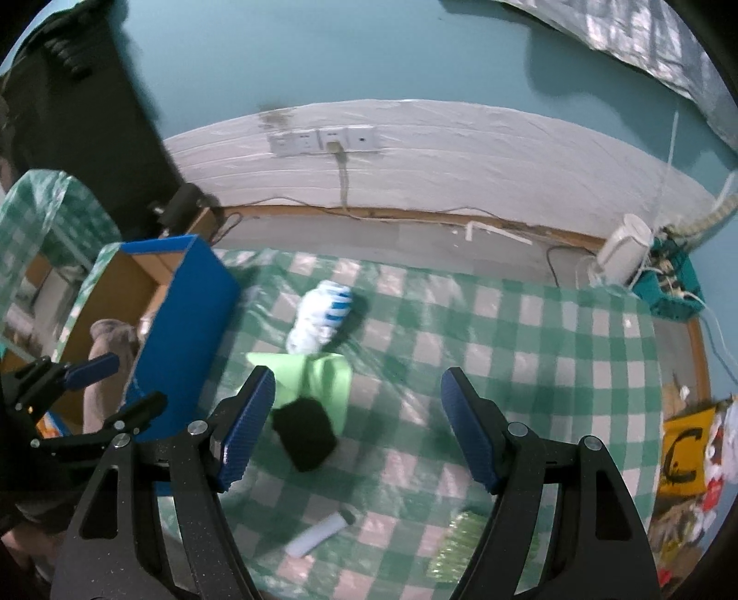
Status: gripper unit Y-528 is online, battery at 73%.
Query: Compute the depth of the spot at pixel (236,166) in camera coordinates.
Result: 879 mm, roughly.
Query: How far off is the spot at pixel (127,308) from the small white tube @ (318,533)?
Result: Approximately 447 mm.
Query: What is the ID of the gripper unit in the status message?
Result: The gripper unit's ID is Y-528.
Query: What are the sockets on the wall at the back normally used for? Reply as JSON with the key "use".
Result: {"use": "plugging in electrical devices to give them power"}
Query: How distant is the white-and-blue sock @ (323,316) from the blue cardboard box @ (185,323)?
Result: Looks like 157 mm.
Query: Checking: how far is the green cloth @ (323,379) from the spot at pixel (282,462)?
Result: 101 mm or so.
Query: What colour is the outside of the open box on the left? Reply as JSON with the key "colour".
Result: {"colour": "blue"}
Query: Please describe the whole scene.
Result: A table with a checked cover stands near a wall that has a row of power sockets and some cables. A few small items lie on the table, including pieces of cloth and a small white tube, with an open box at the left. Dark gripper fingers reach in from the bottom of the view.
